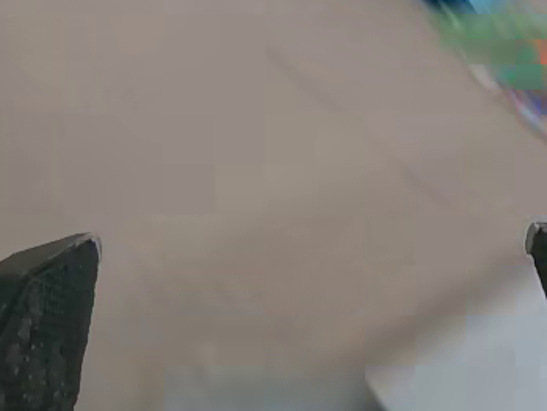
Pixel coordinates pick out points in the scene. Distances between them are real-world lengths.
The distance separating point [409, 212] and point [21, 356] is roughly 29 cm.
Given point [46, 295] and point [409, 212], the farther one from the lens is point [409, 212].
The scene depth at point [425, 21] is 49 cm.
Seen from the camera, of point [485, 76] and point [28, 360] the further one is point [485, 76].
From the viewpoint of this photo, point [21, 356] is 7 cm away.
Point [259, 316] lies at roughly 28 cm from the camera.
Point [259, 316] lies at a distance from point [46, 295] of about 21 cm.
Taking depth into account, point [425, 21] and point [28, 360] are 47 cm apart.
